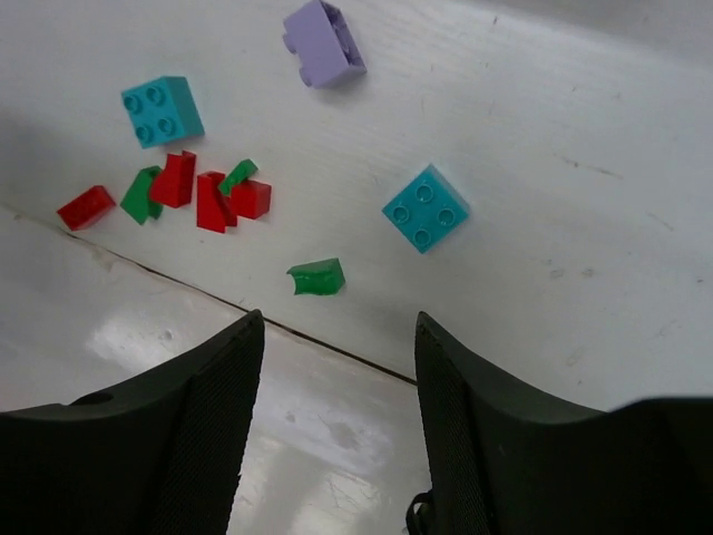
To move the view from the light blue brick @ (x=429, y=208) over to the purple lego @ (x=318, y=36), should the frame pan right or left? left
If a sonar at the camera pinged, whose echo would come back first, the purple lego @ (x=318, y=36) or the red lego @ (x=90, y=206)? the purple lego
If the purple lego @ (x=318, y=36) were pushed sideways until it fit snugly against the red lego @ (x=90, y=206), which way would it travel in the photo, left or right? left
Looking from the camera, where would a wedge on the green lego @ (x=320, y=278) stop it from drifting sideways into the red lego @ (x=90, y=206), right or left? left
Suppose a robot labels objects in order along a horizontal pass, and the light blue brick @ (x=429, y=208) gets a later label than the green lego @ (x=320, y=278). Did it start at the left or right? left
